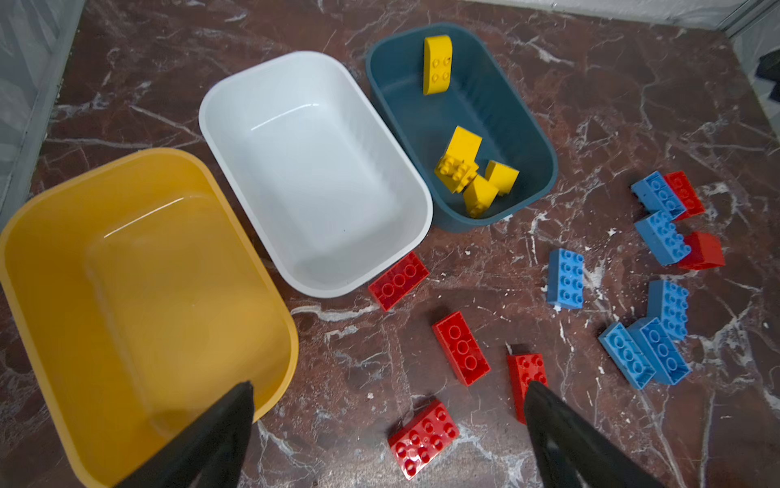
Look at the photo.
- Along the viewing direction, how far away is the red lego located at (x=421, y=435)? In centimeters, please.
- 26.4 centimetres
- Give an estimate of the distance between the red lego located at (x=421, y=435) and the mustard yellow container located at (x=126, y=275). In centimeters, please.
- 33.1 centimetres
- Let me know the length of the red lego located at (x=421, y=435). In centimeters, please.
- 6.3 centimetres
